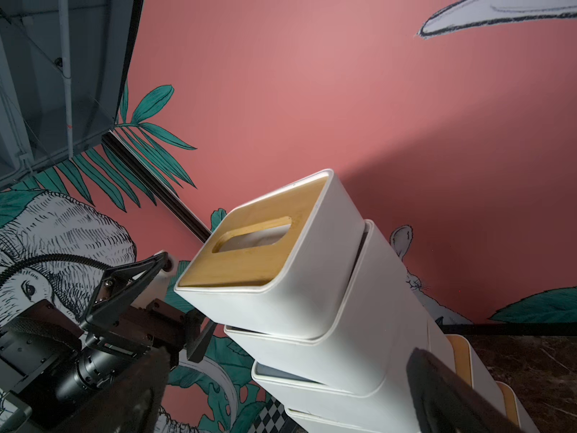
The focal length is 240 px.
<question>Checking: how far is the point at (254, 56) from my camera right now? (in centimeters) Answer in JSON.</question>
<answer>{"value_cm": 45.2}</answer>
<question>The point at (144, 31) — depth? (in centimeters) Answer in JSON.</question>
<answer>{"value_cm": 52.5}</answer>
<question>distance camera the point at (27, 245)
(in centimeters) Answer in JSON.</question>
<answer>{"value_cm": 58.2}</answer>
<question>Judge whether the point at (498, 175) lies more than 81 centimeters away from the camera. Answer in JSON.</question>
<answer>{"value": false}</answer>
